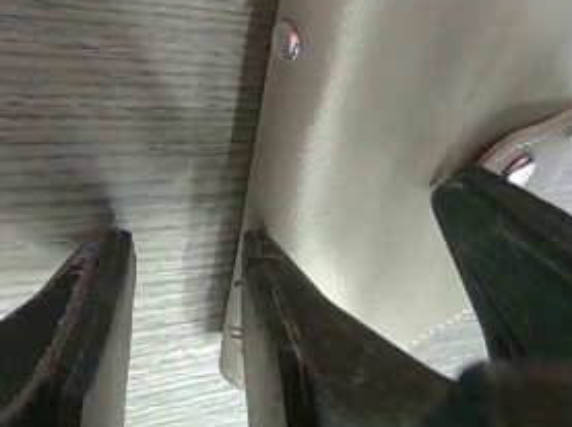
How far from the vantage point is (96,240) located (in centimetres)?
13.1

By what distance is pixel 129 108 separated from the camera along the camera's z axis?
13.1 centimetres

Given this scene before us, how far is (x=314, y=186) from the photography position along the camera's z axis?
0.14 meters

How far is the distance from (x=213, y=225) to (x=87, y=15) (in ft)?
0.19

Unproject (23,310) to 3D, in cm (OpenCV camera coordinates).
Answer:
(-3.3, 1.2, 9.9)

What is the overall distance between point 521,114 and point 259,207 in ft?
0.18

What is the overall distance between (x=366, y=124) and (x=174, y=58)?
34mm

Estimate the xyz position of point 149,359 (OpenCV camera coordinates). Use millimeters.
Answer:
(-31, 33, 182)

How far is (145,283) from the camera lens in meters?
0.16

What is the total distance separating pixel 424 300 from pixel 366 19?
0.09 meters

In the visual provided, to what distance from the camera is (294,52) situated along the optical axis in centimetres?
12.6

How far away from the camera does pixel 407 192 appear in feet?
0.52

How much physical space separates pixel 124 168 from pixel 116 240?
0.046ft

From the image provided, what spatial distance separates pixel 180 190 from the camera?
0.15 m

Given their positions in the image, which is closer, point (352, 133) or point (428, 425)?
point (428, 425)

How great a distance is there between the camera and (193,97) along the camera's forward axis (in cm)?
13.7

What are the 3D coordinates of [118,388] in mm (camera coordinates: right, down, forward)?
(-26, 26, 123)

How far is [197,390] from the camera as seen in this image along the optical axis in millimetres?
202

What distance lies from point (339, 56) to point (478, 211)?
4.2cm
